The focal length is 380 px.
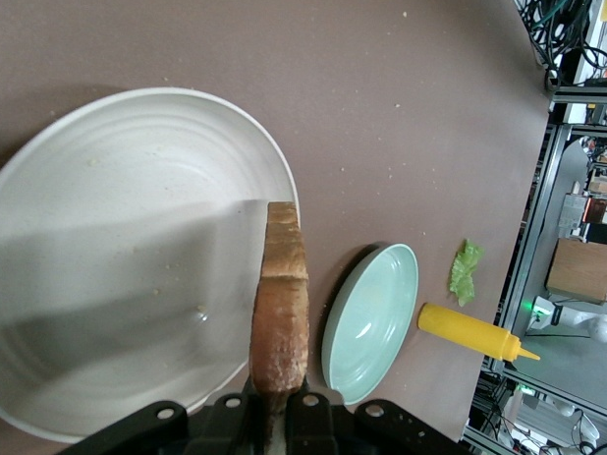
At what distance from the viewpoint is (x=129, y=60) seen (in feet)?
0.628

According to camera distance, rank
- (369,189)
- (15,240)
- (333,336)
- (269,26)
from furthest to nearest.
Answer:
(369,189), (333,336), (269,26), (15,240)

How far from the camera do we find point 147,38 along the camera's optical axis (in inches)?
7.72

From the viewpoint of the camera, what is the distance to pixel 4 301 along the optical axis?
15.5 cm

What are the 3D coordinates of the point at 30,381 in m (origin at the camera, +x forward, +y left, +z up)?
(0.175, 0.126, -0.072)

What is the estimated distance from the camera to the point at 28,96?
6.43 inches

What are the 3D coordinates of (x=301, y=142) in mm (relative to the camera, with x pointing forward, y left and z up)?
(308, 2, 69)

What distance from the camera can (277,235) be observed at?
0.172 metres

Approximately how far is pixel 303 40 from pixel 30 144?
0.663ft

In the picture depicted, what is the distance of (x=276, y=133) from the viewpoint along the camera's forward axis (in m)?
0.283

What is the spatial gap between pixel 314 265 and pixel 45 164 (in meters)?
0.249

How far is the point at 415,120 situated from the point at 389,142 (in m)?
0.067

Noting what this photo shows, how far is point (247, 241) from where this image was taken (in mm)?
270

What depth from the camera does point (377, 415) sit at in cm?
10.7

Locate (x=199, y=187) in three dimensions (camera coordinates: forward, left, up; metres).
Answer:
(0.231, 0.063, 0.024)

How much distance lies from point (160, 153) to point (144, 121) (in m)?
0.020

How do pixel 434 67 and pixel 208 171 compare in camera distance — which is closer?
pixel 208 171

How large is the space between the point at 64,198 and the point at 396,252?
36.7cm

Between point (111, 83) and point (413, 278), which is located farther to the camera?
point (413, 278)

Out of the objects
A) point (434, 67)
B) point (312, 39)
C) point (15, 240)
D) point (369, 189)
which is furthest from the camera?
point (434, 67)

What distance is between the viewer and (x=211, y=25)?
0.222 m

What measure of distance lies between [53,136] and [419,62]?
0.394 metres

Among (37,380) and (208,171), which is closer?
(37,380)
